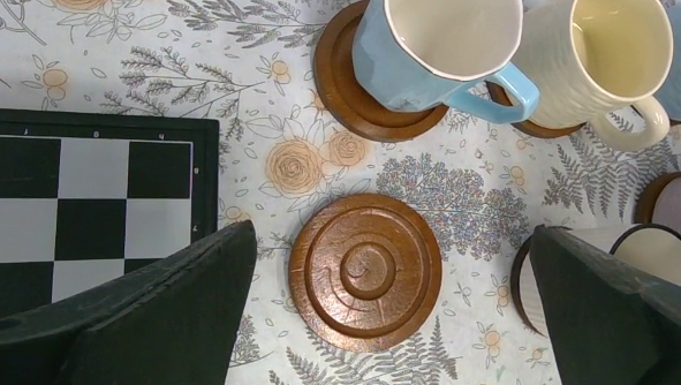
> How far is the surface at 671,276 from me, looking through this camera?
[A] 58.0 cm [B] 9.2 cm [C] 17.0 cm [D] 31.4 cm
D
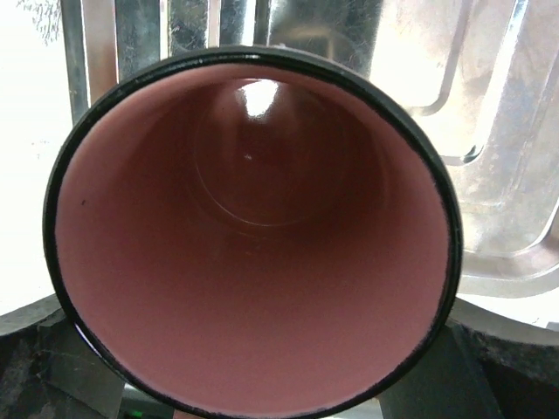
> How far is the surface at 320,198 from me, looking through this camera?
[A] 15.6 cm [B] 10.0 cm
A
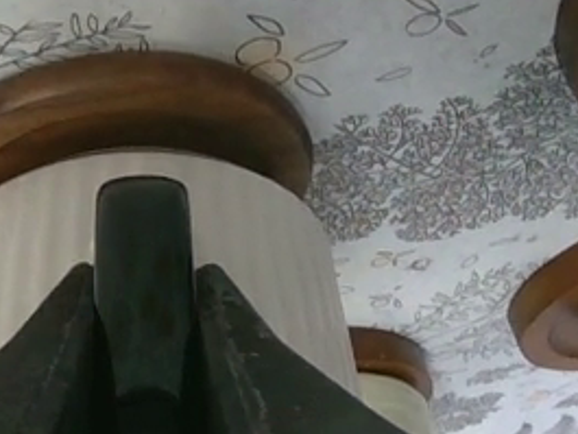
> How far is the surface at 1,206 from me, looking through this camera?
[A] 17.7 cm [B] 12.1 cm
A
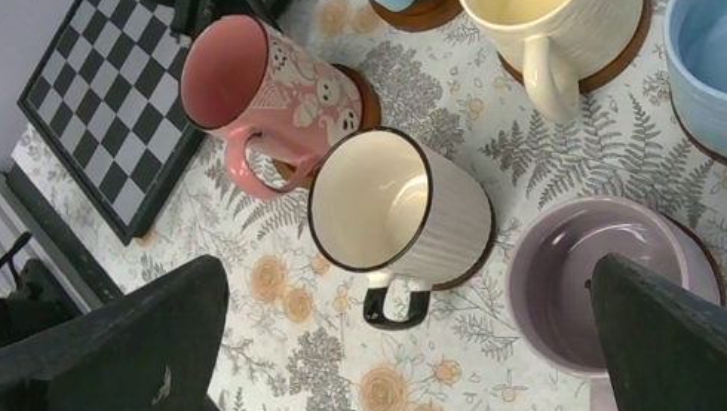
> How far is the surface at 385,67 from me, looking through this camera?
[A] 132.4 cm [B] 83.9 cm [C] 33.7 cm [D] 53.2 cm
D
